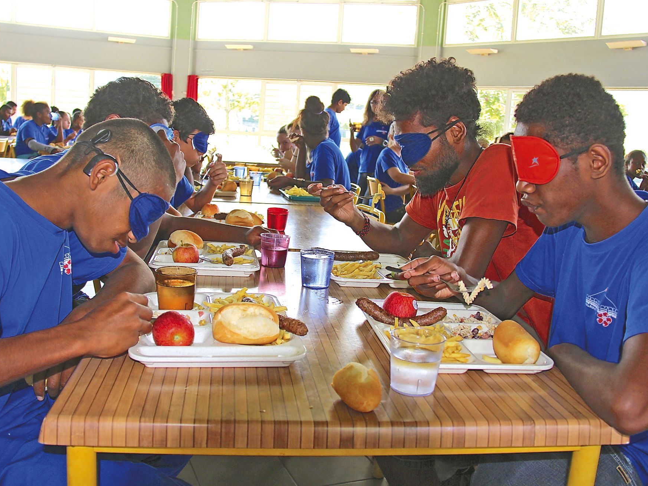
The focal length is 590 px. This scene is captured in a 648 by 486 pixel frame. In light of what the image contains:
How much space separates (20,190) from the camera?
57.2 inches

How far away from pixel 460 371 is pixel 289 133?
6711mm

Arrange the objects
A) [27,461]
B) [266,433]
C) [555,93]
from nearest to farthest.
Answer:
[266,433], [27,461], [555,93]

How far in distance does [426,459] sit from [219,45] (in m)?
14.1

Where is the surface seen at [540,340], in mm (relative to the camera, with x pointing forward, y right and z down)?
(2059, 752, 340)

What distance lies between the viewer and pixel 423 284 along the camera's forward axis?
1.95 m

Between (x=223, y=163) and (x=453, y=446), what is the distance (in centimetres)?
339

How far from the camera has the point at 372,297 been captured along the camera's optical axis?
2.10m

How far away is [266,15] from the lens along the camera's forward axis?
14.6 m

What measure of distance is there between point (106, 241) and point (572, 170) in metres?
1.26

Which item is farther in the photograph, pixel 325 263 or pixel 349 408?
pixel 325 263

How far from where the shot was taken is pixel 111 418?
1.07 metres

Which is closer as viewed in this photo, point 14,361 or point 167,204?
point 14,361

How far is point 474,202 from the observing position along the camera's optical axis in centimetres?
232

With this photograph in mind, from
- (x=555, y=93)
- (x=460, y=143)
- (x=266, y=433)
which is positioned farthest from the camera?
(x=460, y=143)

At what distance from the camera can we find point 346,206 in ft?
8.92

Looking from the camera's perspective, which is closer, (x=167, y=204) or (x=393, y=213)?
(x=167, y=204)

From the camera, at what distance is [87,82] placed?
1475 cm

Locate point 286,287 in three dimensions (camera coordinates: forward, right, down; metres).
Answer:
(2.13, -0.13, 0.16)

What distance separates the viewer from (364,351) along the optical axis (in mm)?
1524

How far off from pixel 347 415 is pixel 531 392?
0.46 meters

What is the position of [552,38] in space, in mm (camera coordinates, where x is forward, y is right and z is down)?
(12605, 4870, -4352)

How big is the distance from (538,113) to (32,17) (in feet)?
50.9
